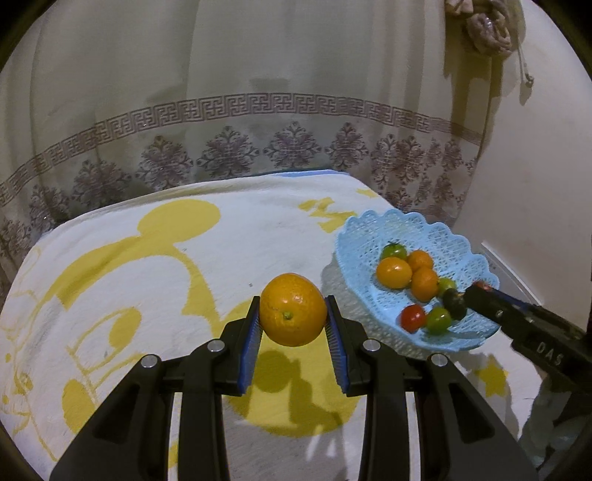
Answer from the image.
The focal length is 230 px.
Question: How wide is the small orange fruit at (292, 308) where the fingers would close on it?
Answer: 3.1 centimetres

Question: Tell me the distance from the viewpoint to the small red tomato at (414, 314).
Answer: 19.7 centimetres

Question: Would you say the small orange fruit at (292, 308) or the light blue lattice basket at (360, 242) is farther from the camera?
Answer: the light blue lattice basket

